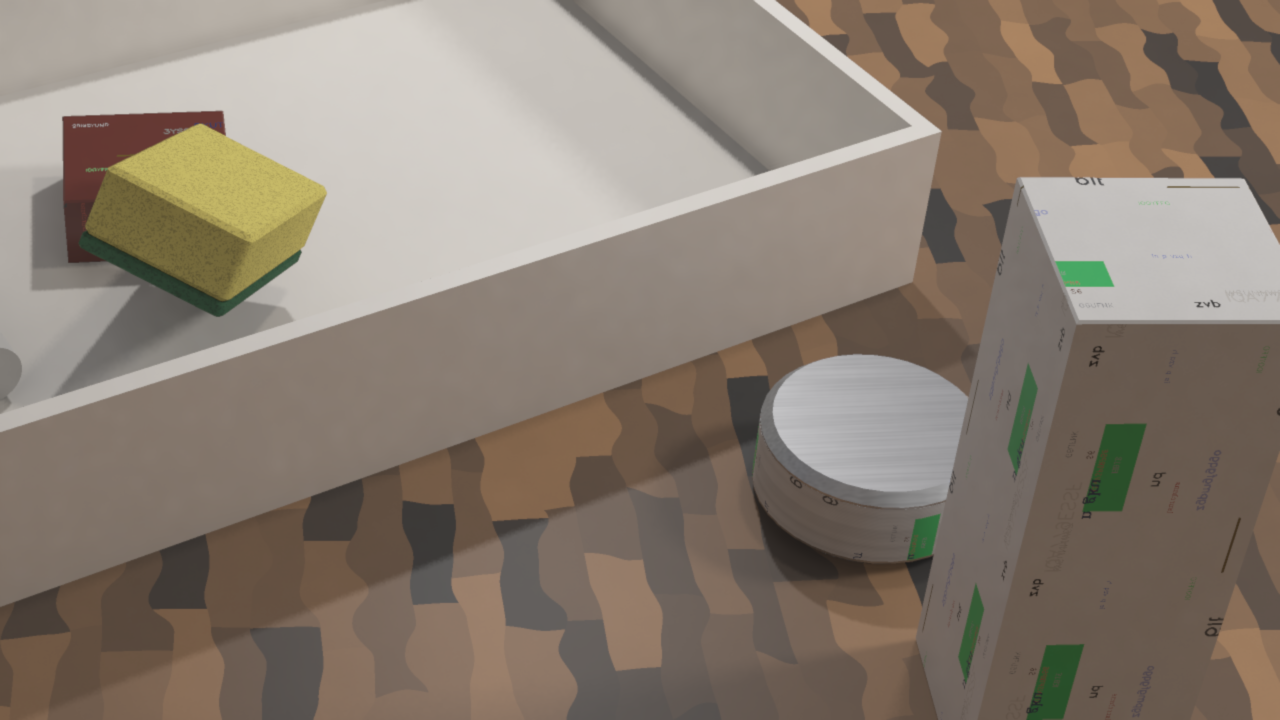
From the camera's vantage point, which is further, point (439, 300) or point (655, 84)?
point (655, 84)

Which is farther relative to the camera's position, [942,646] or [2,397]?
[2,397]

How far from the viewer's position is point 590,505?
2.838 feet

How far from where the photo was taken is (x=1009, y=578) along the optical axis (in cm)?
71.3

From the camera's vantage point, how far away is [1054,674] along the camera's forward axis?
29.09 inches

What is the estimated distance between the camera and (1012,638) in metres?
0.726

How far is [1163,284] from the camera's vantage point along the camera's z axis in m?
0.666

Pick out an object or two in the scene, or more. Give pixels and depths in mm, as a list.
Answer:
- sponge (203, 218): 840 mm

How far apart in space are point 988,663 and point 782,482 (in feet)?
0.444

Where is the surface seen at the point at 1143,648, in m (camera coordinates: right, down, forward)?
(0.156, 0.090, 0.736)

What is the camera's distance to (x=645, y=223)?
877 millimetres

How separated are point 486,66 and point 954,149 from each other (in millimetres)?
217

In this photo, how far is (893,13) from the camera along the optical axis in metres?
1.163

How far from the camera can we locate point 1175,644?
2.415 feet

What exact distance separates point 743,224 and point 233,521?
0.224 meters

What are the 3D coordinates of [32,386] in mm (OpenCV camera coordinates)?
(-227, 10, 886)

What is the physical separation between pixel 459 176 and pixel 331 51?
114 mm

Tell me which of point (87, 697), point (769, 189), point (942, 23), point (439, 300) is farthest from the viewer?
point (942, 23)
